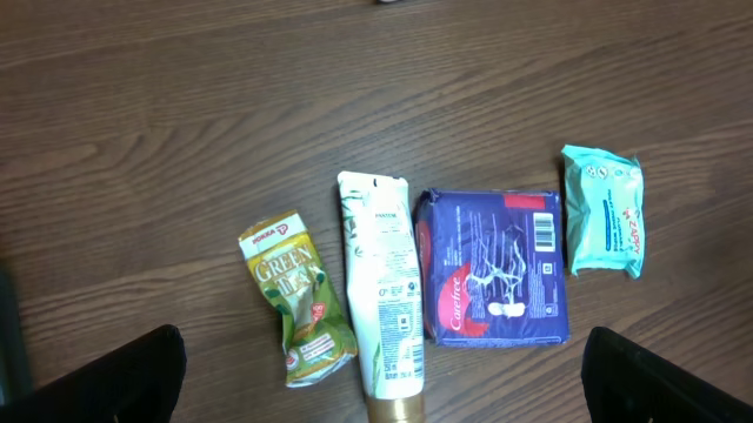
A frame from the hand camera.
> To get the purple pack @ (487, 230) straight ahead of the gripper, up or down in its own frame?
Down
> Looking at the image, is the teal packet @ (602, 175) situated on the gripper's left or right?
Right
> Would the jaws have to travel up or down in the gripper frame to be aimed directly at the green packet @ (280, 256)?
Down
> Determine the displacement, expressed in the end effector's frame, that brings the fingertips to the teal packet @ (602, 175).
Right: 21.9 cm; down: 5.8 cm; forward: 27.7 cm
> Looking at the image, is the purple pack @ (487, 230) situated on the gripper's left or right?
Right
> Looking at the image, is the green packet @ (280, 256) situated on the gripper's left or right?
Left
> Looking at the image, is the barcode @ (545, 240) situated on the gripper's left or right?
Right
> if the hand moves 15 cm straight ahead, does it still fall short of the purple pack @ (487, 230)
Yes
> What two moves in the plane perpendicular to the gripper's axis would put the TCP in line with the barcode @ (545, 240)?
Right: 14.0 cm; down: 8.9 cm
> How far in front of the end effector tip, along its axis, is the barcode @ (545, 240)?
~20.6 cm
